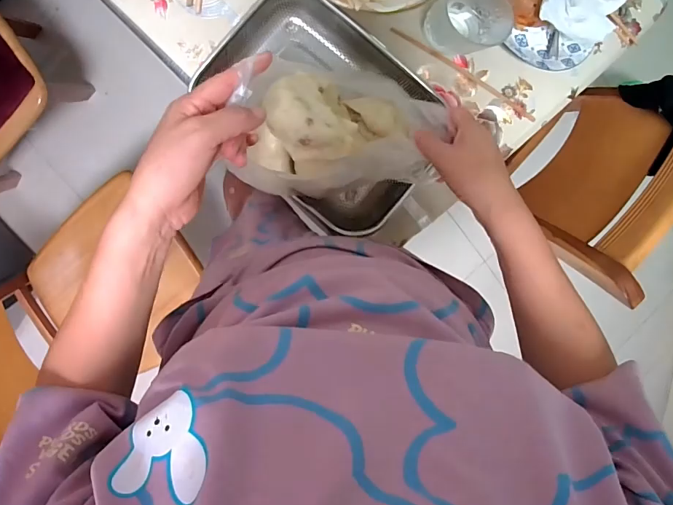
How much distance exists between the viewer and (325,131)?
0.41 metres

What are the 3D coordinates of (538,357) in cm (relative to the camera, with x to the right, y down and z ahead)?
(17.8, 8.9, 35.6)

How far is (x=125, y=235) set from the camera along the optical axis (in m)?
0.28

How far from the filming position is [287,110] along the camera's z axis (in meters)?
0.40

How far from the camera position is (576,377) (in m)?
0.33

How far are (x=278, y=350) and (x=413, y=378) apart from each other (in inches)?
3.11

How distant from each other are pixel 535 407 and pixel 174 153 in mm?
281

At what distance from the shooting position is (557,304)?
341mm

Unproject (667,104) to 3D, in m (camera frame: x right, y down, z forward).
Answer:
(0.506, -0.234, 0.516)

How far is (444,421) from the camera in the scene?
0.21m

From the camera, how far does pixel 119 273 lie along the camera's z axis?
0.952 feet

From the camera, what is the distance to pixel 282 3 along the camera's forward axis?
0.46 metres

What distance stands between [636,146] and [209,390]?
0.76 metres

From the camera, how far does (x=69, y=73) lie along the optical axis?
1.10 meters

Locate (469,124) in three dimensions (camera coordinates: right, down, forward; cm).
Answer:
(12.9, -12.4, 40.7)
